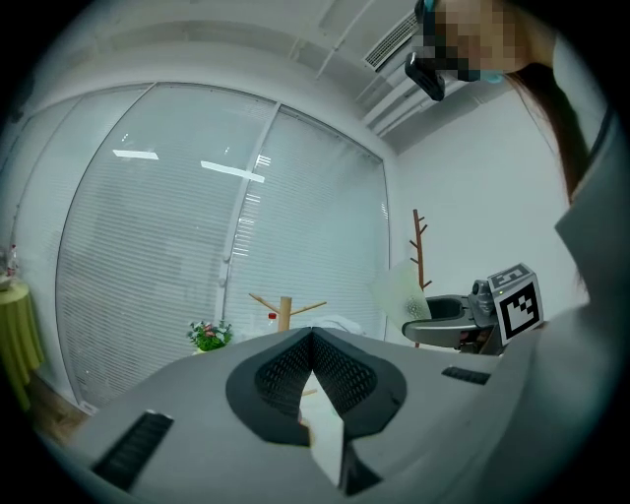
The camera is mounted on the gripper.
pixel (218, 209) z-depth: 60.0 centimetres
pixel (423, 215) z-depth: 108.5 centimetres
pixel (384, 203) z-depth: 115.7 centimetres
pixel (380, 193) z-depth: 115.7 centimetres
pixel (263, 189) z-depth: 71.6 centimetres
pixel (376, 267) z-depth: 100.4 centimetres
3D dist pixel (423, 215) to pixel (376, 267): 65.7 centimetres
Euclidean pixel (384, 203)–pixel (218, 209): 119.4 centimetres
